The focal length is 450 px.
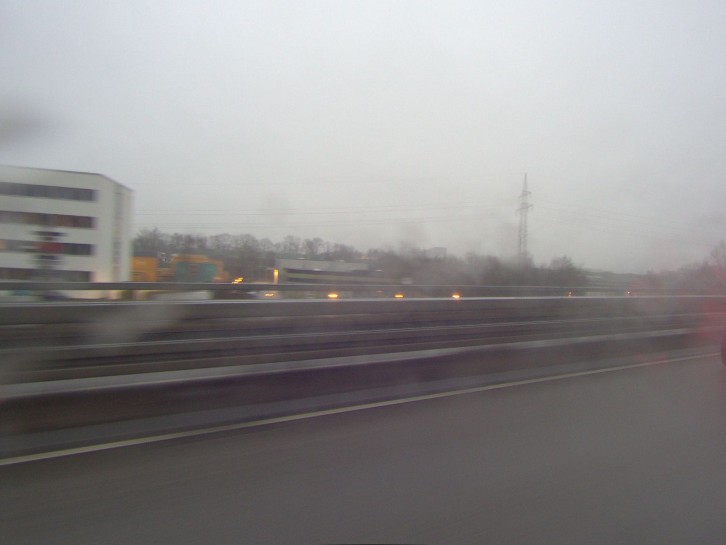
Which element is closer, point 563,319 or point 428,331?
point 428,331

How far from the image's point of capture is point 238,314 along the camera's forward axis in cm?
563

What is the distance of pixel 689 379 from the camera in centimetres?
659

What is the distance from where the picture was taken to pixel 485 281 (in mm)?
17900

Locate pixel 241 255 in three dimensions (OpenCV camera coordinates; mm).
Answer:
(-17381, -2389, 64451)

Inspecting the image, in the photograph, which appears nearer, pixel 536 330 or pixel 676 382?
pixel 676 382

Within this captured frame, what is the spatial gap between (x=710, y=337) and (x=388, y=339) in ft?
15.7

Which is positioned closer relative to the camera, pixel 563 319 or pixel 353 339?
pixel 353 339

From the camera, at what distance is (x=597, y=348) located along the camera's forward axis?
8723mm

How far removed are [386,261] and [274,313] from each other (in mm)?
57684

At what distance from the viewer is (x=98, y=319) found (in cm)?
484

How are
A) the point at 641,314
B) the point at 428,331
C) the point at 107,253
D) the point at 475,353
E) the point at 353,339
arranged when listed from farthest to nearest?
the point at 107,253
the point at 641,314
the point at 475,353
the point at 428,331
the point at 353,339

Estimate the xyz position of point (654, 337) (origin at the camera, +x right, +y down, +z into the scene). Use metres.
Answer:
(6.77, 1.44, 10.17)

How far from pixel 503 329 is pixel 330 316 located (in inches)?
124

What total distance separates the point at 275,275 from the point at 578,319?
8.50 meters

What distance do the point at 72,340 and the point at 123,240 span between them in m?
70.7

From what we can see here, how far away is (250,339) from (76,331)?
1942 millimetres

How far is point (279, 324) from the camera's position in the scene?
649cm

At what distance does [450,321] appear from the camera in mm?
7851

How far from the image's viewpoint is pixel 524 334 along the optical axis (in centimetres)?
787

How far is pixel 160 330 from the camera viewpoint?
5729mm

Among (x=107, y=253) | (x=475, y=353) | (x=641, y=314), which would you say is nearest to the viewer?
(x=475, y=353)

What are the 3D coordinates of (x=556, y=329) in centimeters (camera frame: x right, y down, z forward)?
(361, 101, 824)
